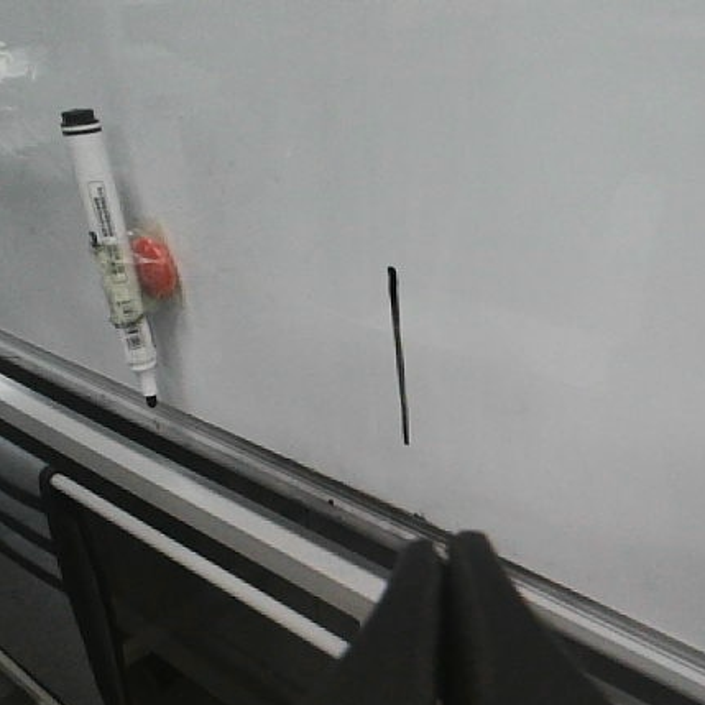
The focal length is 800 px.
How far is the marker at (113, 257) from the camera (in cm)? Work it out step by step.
True span ≈ 13.7 cm
Edges: (76, 108), (151, 406)
Apparent span = √((151 − 76)² + (406 − 108)²) = 307 px
Depth = focal length × true span / apparent span = 800 × 13.7 / 307 = 35.7 cm
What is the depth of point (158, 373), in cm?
41.2
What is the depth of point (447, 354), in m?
0.285
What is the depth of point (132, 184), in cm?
35.9
